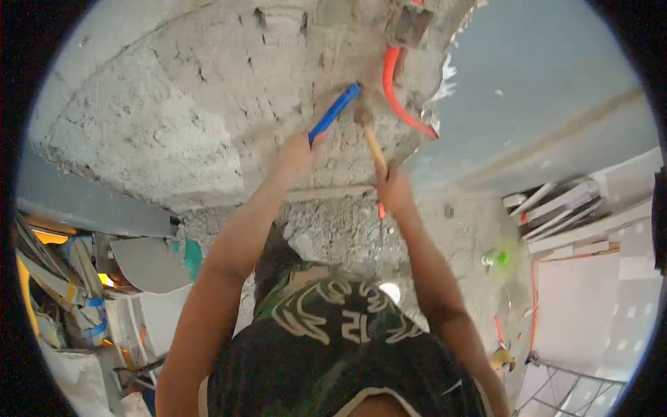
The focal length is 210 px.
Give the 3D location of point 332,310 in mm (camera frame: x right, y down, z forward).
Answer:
(-16, 124, 276)

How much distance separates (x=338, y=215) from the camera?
138.6 centimetres

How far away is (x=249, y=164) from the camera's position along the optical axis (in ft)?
2.626

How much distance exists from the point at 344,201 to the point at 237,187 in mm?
679

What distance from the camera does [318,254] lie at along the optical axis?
4.502ft

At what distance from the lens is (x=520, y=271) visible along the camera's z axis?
1659mm

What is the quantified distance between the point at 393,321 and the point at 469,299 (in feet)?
5.982

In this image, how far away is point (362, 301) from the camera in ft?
1.028

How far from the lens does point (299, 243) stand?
1.332 metres

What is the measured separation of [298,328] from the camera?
22.7 centimetres

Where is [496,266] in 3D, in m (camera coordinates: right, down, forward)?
(1.494, 0.450, 1.680)

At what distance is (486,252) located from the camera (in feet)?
5.584

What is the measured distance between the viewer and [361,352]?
0.224m

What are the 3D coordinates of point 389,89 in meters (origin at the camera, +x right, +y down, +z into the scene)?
(0.092, -0.271, 0.373)
